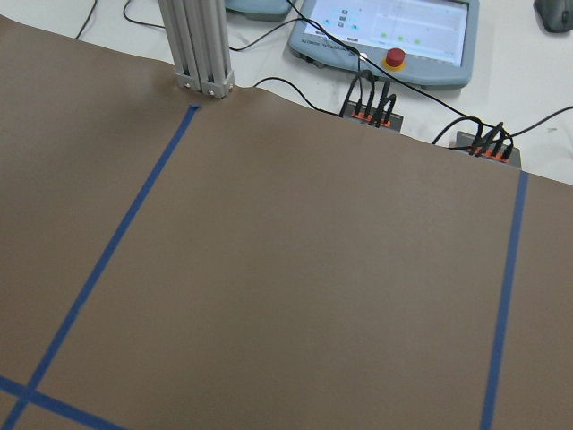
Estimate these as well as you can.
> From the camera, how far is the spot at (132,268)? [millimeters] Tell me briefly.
422 mm from the camera.
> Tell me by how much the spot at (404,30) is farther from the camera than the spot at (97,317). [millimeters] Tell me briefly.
Roughly 256 mm farther from the camera.
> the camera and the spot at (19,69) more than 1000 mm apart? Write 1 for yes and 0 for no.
0
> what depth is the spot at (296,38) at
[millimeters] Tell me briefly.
Its depth is about 651 mm.
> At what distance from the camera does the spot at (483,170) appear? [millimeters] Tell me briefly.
It's 457 mm away.
